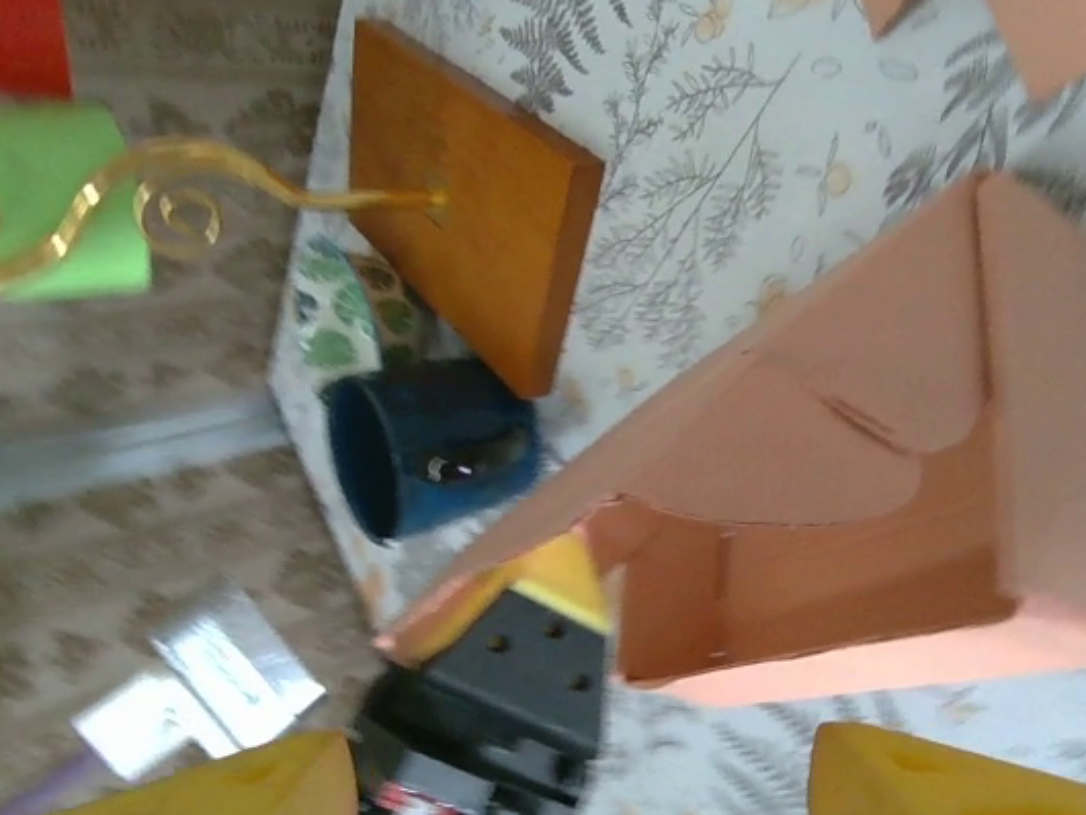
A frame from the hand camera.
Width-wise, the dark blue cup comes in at 79 mm.
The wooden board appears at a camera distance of 389 mm.
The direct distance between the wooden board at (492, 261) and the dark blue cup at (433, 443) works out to 94 mm.
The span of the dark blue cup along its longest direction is 113 mm.
